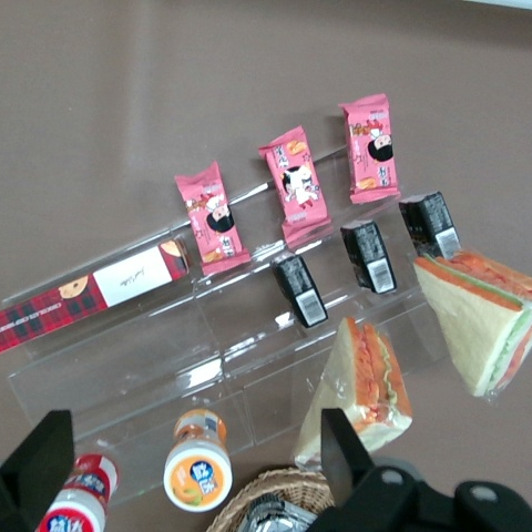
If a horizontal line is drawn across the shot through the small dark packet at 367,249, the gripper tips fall below it.
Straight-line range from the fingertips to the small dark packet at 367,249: 30.9 centimeters.
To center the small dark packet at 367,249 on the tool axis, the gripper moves 14.5 centimeters to the right and 3.5 centimeters up.
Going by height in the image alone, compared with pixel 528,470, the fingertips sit higher.
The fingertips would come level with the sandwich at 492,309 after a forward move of 17.7 centimeters.
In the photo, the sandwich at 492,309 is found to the right of the gripper.
